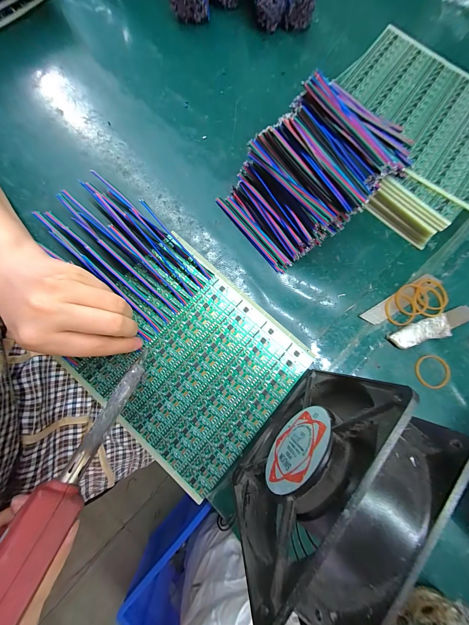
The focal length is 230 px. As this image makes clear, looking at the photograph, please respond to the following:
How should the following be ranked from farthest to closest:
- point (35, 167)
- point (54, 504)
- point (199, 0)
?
1. point (199, 0)
2. point (35, 167)
3. point (54, 504)

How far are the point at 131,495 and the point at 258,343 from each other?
0.955 metres

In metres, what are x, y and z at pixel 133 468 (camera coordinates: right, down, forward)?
(-0.149, 0.229, 0.336)

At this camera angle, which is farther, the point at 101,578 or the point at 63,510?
the point at 101,578

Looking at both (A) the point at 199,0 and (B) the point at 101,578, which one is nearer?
(A) the point at 199,0

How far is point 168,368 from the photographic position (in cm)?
21.7

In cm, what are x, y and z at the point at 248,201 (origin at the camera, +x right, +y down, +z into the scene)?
(1.5, -11.8, 24.3)

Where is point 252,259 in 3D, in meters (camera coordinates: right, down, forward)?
(0.019, -0.057, 0.246)

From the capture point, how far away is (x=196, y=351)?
221 millimetres

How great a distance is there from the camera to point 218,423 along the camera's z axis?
0.681 ft

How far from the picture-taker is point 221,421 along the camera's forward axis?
208 mm

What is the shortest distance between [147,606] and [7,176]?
1.112 metres

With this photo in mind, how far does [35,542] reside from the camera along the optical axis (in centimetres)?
11.8

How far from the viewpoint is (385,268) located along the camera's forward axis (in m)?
0.248

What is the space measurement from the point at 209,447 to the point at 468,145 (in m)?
0.407

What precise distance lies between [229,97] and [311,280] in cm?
25.2

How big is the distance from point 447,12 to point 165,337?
2.030 feet

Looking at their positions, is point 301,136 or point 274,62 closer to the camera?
point 301,136

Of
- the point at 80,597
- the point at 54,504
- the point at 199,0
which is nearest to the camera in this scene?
the point at 54,504

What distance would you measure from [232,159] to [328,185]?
0.127 m

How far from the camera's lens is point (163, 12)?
0.964 feet

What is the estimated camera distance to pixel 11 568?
11.2 centimetres

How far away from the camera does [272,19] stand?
0.967 ft
